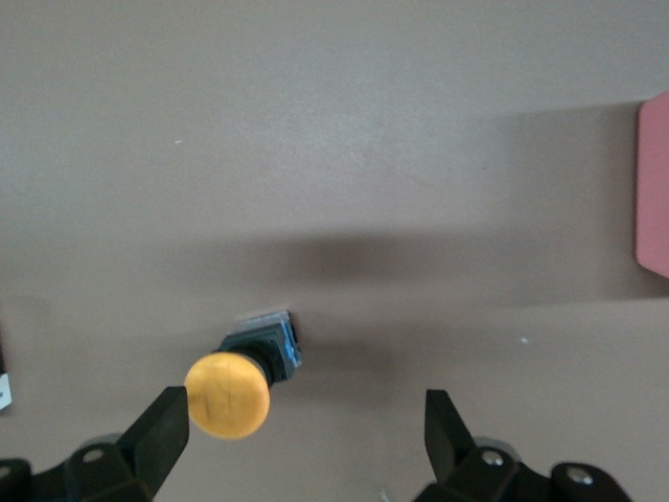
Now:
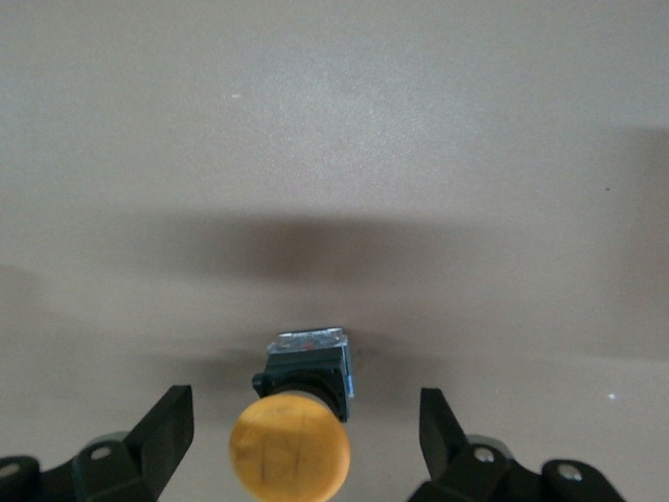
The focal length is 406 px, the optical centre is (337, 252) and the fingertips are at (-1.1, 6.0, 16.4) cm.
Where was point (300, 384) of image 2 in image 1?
[239, 349]
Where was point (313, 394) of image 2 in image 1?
[246, 355]
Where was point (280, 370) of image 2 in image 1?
[231, 345]
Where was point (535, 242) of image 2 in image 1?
[434, 222]
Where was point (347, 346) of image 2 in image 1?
[288, 324]
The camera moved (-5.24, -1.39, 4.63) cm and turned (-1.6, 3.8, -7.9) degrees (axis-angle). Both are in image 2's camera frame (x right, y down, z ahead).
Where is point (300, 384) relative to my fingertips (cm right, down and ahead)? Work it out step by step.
Same point in image 1: (239, 349)
Lens distortion: small
With the camera's turn undone = (239, 349) rotated by (1.6, -3.8, 7.9) degrees = (199, 322)
Parallax in x = 199 - 300 = -101 px
Pixels from centre = 199 - 337 = -138 px
Depth = (focal length · move right - pixels from centre · move ahead) / parallax = (406 · (-5.24) - (-138) · 4.63) / (-101) = (-2127.44 - (-638.94)) / (-101) = -1488.5 / (-101) = 14.7 cm
Right of the camera = (x - centre x) · depth / focal length = (300 - 337) · 14.7 / 406 = -1.3 cm
Down from the camera = (y - centre y) · depth / focal length = (384 - 252) · 14.7 / 406 = 4.8 cm
Offset = (right, down, depth) - fingertips = (-1.3, 4.8, 14.7) - (-1.1, 6.0, 16.4) = (-0.2, -1.2, -1.7) cm
Between the fingers? maybe
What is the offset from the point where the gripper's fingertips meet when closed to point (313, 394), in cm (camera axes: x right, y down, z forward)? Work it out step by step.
Same point in image 1: (246, 355)
Lens distortion: small
With the camera's turn undone = (246, 355) rotated by (1.6, -3.8, 7.9) degrees = (205, 329)
Parallax in x = 205 - 313 = -108 px
Pixels from centre = 205 - 337 = -132 px
Depth = (focal length · move right - pixels from centre · move ahead) / parallax = (406 · (-5.24) - (-132) · 4.63) / (-108) = (-2127.44 - (-611.16)) / (-108) = -1516.28 / (-108) = 14.0 cm
Right of the camera = (x - centre x) · depth / focal length = (313 - 337) · 14.0 / 406 = -0.8 cm
Down from the camera = (y - centre y) · depth / focal length = (394 - 252) · 14.0 / 406 = 4.9 cm
Offset = (right, down, depth) - fingertips = (-0.8, 4.9, 14.0) - (-1.1, 6.0, 16.4) = (0.3, -1.1, -2.4) cm
Between the fingers? maybe
